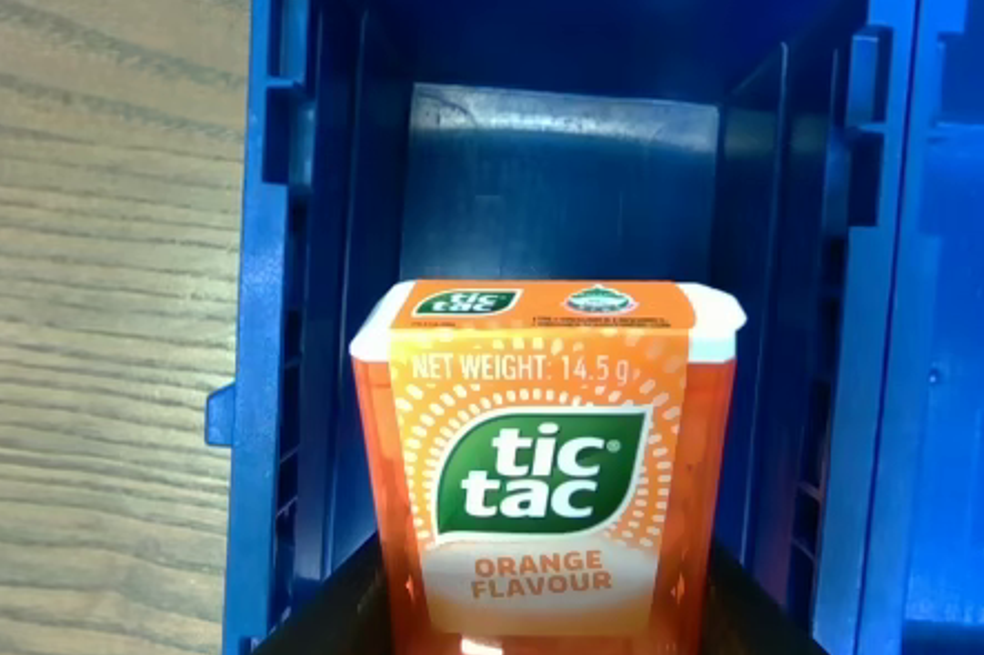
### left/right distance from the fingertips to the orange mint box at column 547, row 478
0.2 centimetres right.

